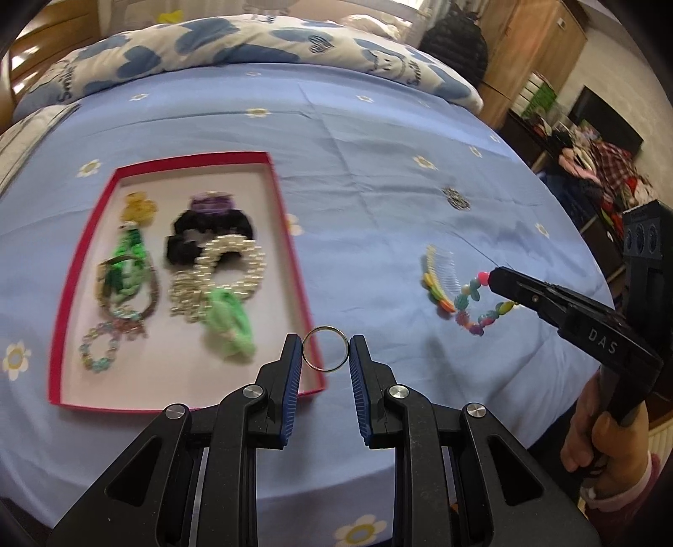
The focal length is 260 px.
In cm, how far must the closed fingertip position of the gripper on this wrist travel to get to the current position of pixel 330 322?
8.5

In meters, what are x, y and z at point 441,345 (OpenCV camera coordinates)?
(0.110, 0.065, 0.222)

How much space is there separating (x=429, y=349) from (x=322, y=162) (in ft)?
0.936

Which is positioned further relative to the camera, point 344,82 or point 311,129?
point 344,82

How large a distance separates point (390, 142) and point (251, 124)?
263 mm

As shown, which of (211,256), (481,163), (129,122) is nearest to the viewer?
(211,256)

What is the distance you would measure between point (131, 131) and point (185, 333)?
1.364 ft

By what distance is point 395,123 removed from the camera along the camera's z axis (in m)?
0.520

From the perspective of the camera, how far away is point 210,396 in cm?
15.7

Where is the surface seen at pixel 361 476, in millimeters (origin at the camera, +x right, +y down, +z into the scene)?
(26, 139, 141)

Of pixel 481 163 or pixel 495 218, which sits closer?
pixel 495 218

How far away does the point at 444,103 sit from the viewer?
81.6cm

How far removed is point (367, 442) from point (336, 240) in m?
0.223

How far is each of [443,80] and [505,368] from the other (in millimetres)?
1164

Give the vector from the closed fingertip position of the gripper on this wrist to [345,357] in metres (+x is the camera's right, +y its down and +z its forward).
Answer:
(0.017, 0.028, 0.067)

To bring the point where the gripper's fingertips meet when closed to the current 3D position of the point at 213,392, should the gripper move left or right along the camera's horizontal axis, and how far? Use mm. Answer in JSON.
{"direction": "left", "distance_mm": 79}

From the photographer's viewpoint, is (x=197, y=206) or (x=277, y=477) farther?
(x=197, y=206)

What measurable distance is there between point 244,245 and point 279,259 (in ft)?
0.124

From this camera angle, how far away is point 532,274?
0.332 meters

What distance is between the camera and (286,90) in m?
0.504

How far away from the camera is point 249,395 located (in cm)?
7.5

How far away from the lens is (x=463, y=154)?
541 millimetres

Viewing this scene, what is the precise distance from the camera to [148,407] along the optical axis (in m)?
0.137

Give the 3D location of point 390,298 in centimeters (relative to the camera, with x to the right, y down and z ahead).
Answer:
(6.2, 2.1, 24.2)

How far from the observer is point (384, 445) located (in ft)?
0.218

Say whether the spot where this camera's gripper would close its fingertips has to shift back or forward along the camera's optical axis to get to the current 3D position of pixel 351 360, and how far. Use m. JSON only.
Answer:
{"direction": "back", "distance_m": 0.020}

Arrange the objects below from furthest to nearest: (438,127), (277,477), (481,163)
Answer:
1. (438,127)
2. (481,163)
3. (277,477)
